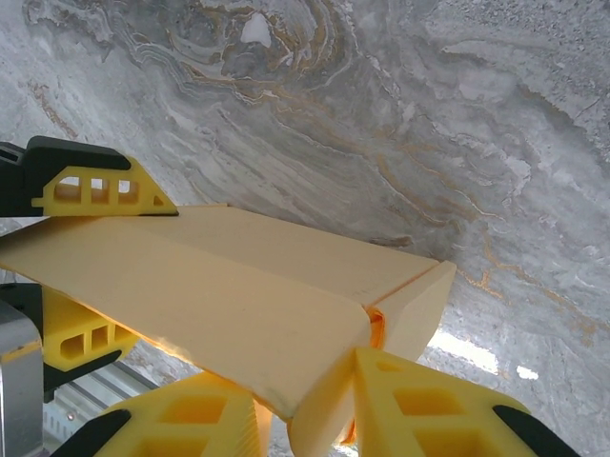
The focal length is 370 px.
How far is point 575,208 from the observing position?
173mm

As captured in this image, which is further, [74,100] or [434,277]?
[74,100]

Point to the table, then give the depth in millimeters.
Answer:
[381, 114], 202 millimeters

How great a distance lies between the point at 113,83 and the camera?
27.7cm

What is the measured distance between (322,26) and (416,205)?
0.112 m

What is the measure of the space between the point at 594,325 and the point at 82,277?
224 millimetres

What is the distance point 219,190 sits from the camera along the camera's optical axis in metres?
0.256

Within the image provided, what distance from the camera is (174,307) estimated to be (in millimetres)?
107

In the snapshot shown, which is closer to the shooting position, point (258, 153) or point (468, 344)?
point (468, 344)

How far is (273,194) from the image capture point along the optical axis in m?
0.240

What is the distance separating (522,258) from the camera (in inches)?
7.34

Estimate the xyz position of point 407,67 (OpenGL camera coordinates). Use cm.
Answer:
(5.2, 8.4, -19.2)

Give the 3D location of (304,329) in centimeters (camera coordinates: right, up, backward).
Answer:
(0.0, -2.7, -9.9)

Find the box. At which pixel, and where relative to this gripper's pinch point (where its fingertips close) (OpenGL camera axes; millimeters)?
[219,285], offset (-28, 18, -23)

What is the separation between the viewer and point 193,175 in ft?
0.862

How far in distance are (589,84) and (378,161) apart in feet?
0.325

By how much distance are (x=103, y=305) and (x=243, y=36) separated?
18.4 centimetres

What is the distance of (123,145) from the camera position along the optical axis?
285 mm

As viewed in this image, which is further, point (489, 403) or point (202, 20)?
point (202, 20)
